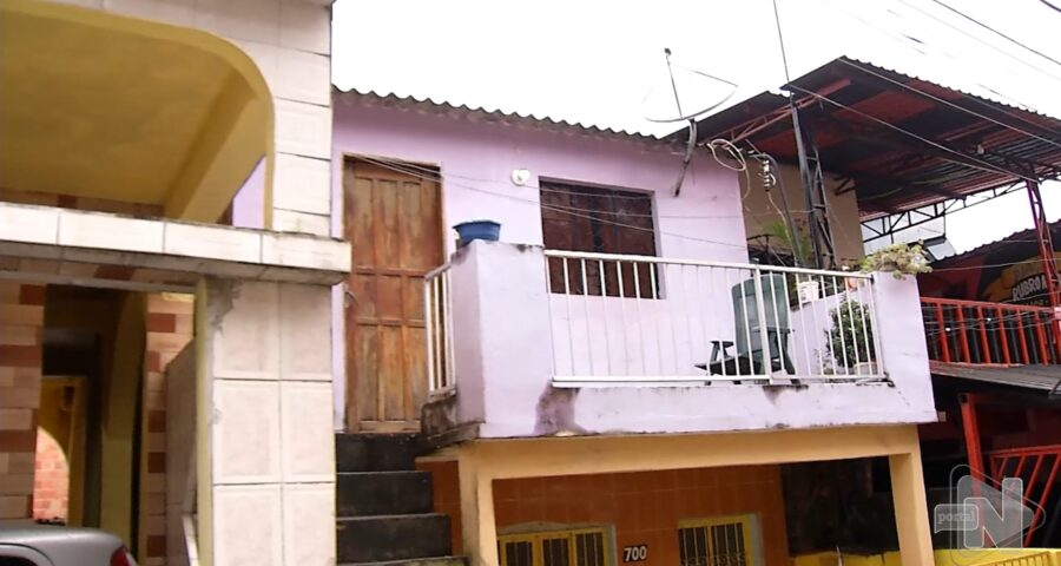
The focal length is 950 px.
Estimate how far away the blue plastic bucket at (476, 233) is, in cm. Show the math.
Opposite edges: (455, 231), (501, 225)
Physical span ≈ 31.3 cm
Span in pixels = sqrt((501 - 455)^2 + (231 - 225)^2) = 46 px
Depth = focal length * physical span / span in pixels = 950 * 31.3 / 46 = 646.4 cm
